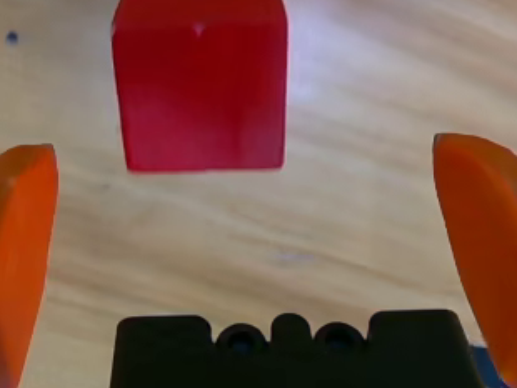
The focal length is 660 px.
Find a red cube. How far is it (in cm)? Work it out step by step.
Location: (200, 70)
Edges: (114, 73), (288, 66)
Apparent size = sqrt((288 - 114)**2 + (73 - 66)**2) = 174 px
Actual size ~ 3.9 cm
Depth = focal length * actual size / apparent size = 660 * 3.9 / 174 = 14.8 cm
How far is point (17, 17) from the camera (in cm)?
18.7
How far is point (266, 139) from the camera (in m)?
0.159
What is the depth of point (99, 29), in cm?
18.9
